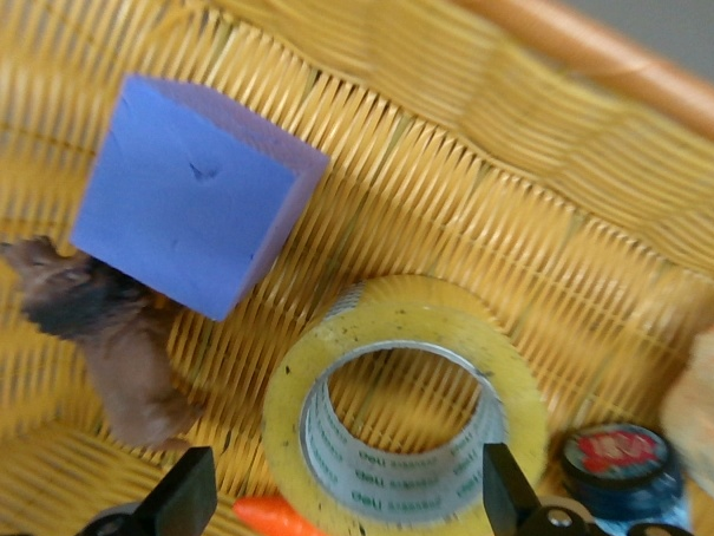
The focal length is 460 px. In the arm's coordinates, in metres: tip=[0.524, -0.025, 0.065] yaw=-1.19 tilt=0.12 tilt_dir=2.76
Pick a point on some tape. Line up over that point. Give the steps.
Tape: at (404, 418)
Going straight down, the gripper lands at: (366, 388)
Error right in the picture ≈ 0.017 m
Error up in the picture ≈ -0.016 m
Picture right, in the arm's axes = (cos(yaw), sin(yaw)) = (cos(-1.19), sin(-1.19)) = (0.372, -0.928)
Picture up, in the arm's axes = (-sin(yaw), cos(yaw)) = (0.928, 0.372)
Move = error right * picture right + error up * picture up = 0.017 * (0.372, -0.928) + (-0.016) * (0.928, 0.372) = (-0.009, -0.022) m
Target = tip + move = (0.524, -0.025) + (-0.009, -0.022) = (0.515, -0.047) m
Length of the move = sqrt((-0.009)^2 + (-0.022)^2) = 0.024 m
Lined up before moving (within 0.02 m)? 0.024 >= 0.02, so no
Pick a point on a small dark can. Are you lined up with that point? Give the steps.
Small dark can: at (620, 466)
Going straight down, the gripper lands at: (366, 388)
Error right in the picture ≈ 0.108 m
Error up in the picture ≈ -0.023 m
Picture right, in the arm's axes = (cos(yaw), sin(yaw)) = (cos(-1.19), sin(-1.19)) = (0.372, -0.928)
Picture up, in the arm's axes = (-sin(yaw), cos(yaw)) = (0.928, 0.372)
Move = error right * picture right + error up * picture up = 0.108 * (0.372, -0.928) + (-0.023) * (0.928, 0.372) = (0.019, -0.109) m
Target = tip + move = (0.524, -0.025) + (0.019, -0.109) = (0.543, -0.134) m
Length of the move = sqrt(0.019^2 + (-0.109)^2) = 0.111 m
Lined up (within 0.02 m)? 0.111 >= 0.02, so no
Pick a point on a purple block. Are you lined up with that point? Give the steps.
Purple block: at (195, 195)
Going straight down, the gripper lands at: (366, 388)
Error right in the picture ≈ -0.047 m
Error up in the picture ≈ 0.091 m
Picture right, in the arm's axes = (cos(yaw), sin(yaw)) = (cos(-1.19), sin(-1.19)) = (0.372, -0.928)
Picture up, in the arm's axes = (-sin(yaw), cos(yaw)) = (0.928, 0.372)
Move = error right * picture right + error up * picture up = -0.047 * (0.372, -0.928) + 0.091 * (0.928, 0.372) = (0.067, 0.077) m
Target = tip + move = (0.524, -0.025) + (0.067, 0.077) = (0.591, 0.052) m
Length of the move = sqrt(0.067^2 + 0.077^2) = 0.102 m
Lined up (within 0.02 m)? 0.102 >= 0.02, so no
